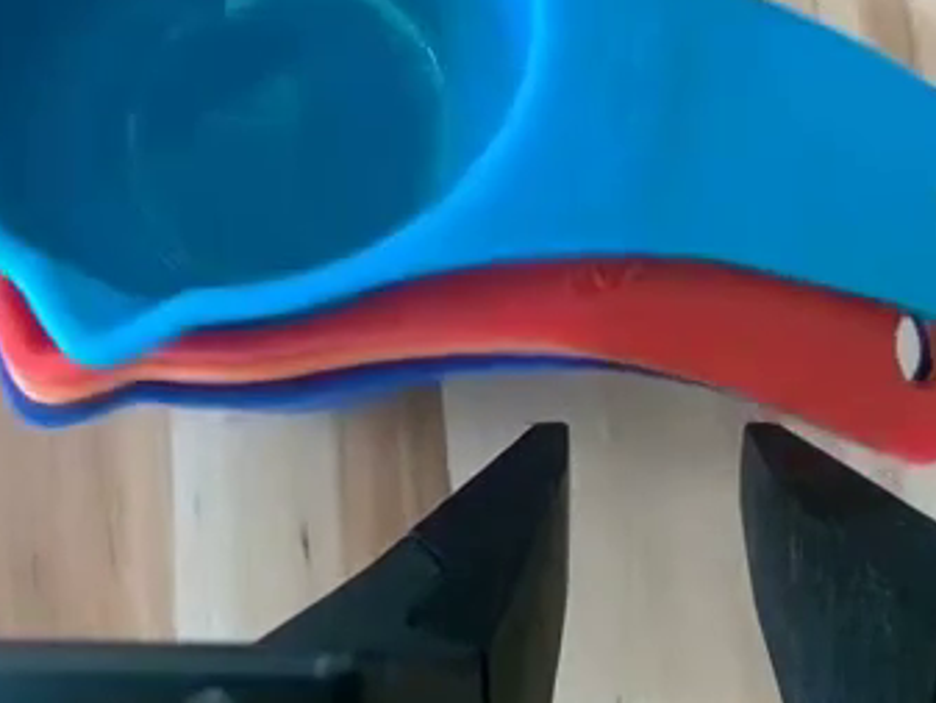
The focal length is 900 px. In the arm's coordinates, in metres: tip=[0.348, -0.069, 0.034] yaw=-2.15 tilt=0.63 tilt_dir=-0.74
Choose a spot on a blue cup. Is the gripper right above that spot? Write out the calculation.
Blue cup: at (276, 65)
Where the gripper would land: (617, 492)
Error right in the picture ≈ -0.051 m
Error up in the picture ≈ 0.052 m
Picture right, in the arm's axes = (cos(yaw), sin(yaw)) = (cos(-2.15), sin(-2.15)) = (-0.547, -0.837)
Picture up, in the arm's axes = (-sin(yaw), cos(yaw)) = (0.837, -0.547)
Move = error right · picture right + error up · picture up = -0.051 · (-0.547, -0.837) + 0.052 · (0.837, -0.547) = (0.071, 0.014) m
Goal = tip + move = (0.348, -0.069) + (0.071, 0.014) = (0.419, -0.055) m
Length of the move = √(0.071² + 0.014²) = 0.072 m
Lined up (within 0.02 m)? 0.072 ≥ 0.02, so no
